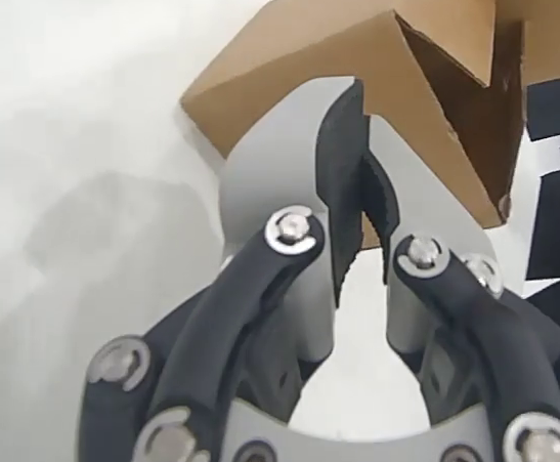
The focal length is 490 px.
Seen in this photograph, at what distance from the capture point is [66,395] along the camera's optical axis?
137 millimetres

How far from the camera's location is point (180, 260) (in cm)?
16.7

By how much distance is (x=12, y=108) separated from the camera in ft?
0.44

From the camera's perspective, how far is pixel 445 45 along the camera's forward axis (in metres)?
0.12

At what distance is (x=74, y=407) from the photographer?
5.43 inches

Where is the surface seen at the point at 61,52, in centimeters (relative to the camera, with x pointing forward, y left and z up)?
(14.4, 6.4, 5.1)

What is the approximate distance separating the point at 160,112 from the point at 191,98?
11 mm

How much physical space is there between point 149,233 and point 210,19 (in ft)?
0.30

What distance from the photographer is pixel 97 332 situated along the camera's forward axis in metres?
0.14

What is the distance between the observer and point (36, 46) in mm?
138

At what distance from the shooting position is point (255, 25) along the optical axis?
0.609 ft

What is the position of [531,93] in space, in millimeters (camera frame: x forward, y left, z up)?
(1035, -583, 307)

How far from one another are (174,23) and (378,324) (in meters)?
0.16

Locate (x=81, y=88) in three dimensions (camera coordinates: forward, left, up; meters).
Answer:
(0.148, 0.059, 0.042)

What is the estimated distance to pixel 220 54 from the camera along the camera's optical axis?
18.7 centimetres
